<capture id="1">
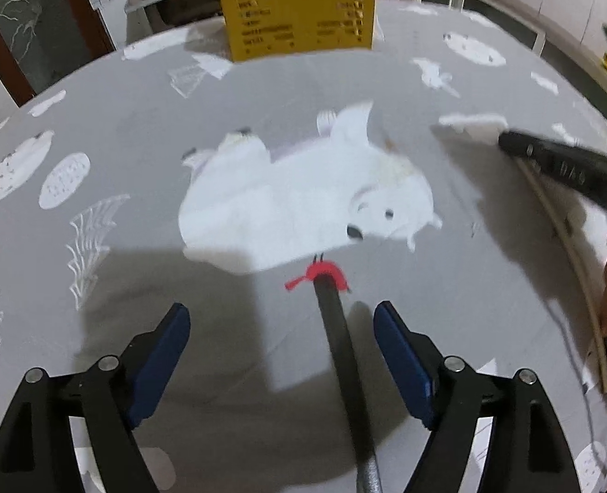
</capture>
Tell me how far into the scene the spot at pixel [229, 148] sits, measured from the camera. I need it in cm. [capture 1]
Roughly 17.9 cm.
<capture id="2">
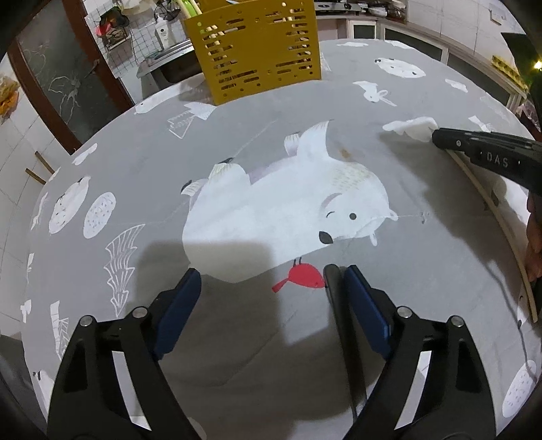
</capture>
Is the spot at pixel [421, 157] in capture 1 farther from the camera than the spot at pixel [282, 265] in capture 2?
Yes.
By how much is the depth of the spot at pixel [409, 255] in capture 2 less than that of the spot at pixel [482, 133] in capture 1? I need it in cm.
7.9 cm.
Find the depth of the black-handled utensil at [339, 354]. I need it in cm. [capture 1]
Roughly 12.1 cm.
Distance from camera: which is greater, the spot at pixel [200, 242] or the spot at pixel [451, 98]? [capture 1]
The spot at pixel [451, 98].
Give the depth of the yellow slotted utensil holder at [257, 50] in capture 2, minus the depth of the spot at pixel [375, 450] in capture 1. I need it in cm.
9.0 cm.
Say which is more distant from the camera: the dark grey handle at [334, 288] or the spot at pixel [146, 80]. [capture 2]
The spot at pixel [146, 80].
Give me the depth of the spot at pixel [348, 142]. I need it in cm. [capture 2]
Roughly 16.4 cm.
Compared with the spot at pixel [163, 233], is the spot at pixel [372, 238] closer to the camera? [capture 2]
Yes.
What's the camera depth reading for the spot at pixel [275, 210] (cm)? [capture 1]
Roughly 15.6 cm.
